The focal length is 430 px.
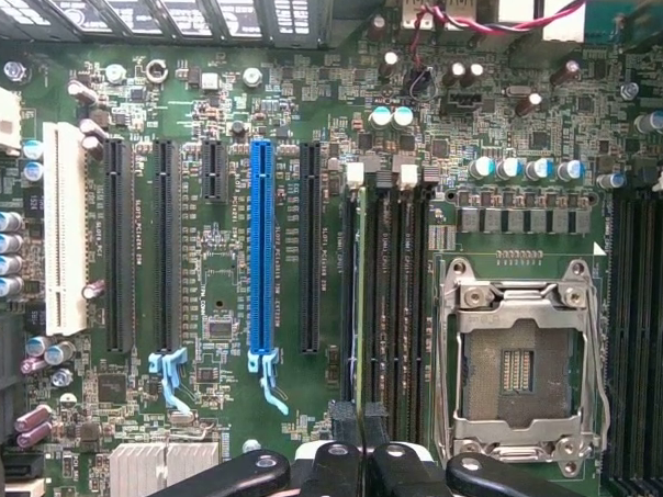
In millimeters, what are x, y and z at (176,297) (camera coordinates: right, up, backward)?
(-67, -21, -186)

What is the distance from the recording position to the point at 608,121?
19.8cm

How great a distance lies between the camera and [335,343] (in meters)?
0.196

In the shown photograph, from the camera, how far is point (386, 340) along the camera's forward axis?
0.635 feet

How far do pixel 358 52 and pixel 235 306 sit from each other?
12.6 centimetres

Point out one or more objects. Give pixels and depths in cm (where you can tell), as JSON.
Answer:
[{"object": "ram", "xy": [361, 304]}, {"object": "empty processor socket", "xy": [521, 366], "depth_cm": 19.7}]

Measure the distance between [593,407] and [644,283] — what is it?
63 millimetres

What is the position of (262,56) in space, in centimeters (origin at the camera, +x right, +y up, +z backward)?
(-3.0, 8.4, -19.1)

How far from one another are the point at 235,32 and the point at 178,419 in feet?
0.553

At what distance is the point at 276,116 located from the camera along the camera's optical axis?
0.629 feet

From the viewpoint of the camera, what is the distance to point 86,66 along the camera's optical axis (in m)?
0.187

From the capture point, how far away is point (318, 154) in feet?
0.606

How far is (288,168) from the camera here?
0.632 feet

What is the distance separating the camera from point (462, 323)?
190 millimetres

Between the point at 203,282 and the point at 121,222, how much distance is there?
0.042 meters
